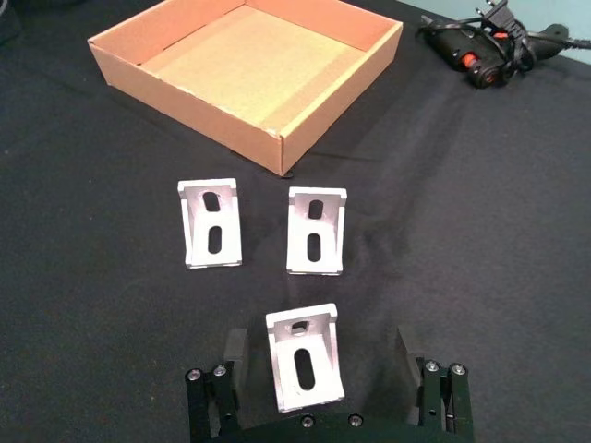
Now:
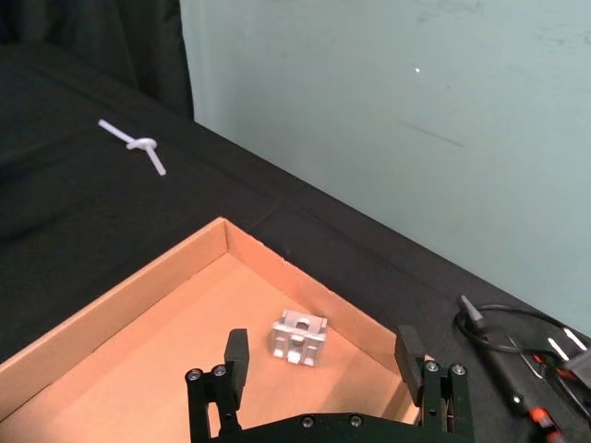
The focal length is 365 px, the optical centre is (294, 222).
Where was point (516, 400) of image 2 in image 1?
[454, 54]
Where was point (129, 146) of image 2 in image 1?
out of view
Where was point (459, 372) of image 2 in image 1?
on the gripper
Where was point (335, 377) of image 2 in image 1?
[333, 56]
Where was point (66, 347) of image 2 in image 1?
[148, 34]
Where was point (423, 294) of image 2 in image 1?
hidden
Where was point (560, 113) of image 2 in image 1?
out of view
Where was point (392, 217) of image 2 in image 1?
hidden
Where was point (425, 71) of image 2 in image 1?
out of view
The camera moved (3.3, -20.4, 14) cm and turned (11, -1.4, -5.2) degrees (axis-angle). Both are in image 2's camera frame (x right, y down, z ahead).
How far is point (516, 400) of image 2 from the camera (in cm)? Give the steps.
Same point in image 1: (454, 54)
Lens distortion: small
Corrected for the turn = (454, 54) rotated by (-11, 1.4, 5.2) degrees = (465, 146)
Shift in y = 146 − 400 = -254 px
Pixels from centre = 146 − 222 = -76 px
Depth = (focal length × move down − pixels from centre × move ahead) / shift = (365 × (-20.4) − (-76) × 14) / (-254) = (-7446 − (-1064)) / (-254) = -6382 / (-254) = 25.1 cm
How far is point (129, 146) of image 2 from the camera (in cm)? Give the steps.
Same point in image 1: out of view, so can't triangulate
Depth ≈ 42.4 cm
